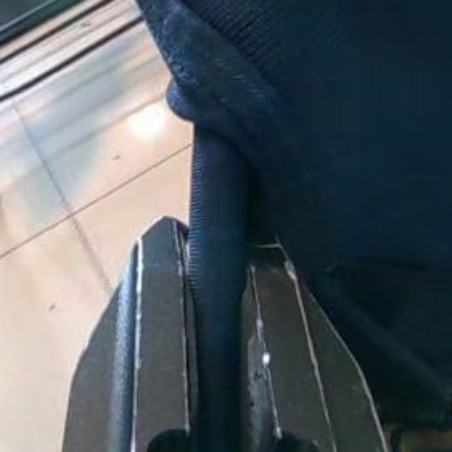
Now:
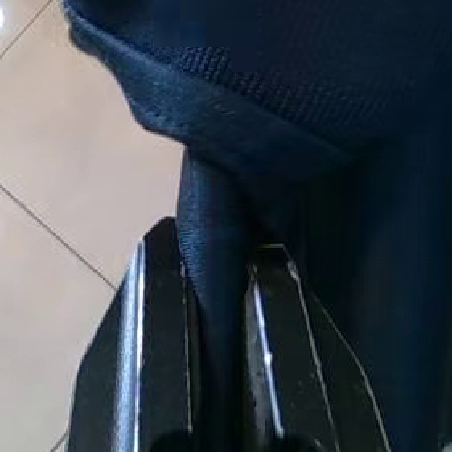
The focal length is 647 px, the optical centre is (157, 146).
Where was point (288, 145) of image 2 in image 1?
on the gripper
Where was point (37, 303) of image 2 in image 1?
hidden
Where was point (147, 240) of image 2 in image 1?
on the gripper
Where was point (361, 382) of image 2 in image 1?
on the gripper
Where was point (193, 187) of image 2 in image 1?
on the gripper
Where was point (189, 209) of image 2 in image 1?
on the gripper
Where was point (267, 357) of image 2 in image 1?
on the gripper
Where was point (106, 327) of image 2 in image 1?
on the gripper
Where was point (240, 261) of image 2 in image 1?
on the gripper
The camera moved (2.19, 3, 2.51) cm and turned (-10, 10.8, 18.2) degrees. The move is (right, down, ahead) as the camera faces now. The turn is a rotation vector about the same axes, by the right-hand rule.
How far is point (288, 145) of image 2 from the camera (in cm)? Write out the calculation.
Same point in image 1: it moves with the camera, so can't triangulate
Depth by eye ≈ 8.8 cm
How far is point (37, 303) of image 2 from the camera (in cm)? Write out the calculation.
Same point in image 1: hidden, so can't triangulate
Depth by eye ≈ 90.1 cm
